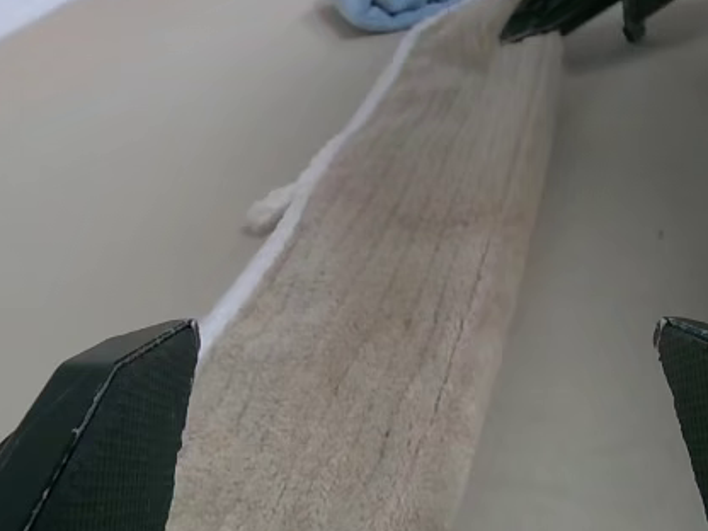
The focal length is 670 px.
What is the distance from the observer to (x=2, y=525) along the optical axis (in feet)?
0.19

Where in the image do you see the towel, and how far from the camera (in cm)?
[383,385], 20.1 cm

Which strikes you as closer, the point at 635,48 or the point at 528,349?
the point at 528,349

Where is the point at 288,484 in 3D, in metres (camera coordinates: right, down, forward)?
(-0.017, 0.058, 0.175)

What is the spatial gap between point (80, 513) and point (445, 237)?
207 mm

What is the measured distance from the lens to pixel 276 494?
0.568ft

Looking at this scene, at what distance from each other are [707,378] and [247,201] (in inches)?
10.29

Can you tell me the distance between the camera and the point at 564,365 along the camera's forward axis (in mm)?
204

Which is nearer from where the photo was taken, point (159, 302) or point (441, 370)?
point (441, 370)

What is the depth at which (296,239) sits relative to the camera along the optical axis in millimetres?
272

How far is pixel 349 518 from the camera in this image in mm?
164

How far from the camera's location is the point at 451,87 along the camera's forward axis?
0.37 meters

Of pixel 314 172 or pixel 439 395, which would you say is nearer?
pixel 439 395

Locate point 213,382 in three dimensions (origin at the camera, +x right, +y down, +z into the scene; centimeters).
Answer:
(-4.4, 3.7, 21.4)

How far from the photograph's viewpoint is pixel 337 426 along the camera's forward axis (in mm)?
189

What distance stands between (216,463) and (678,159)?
0.23 metres

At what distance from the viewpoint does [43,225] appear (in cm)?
35.1
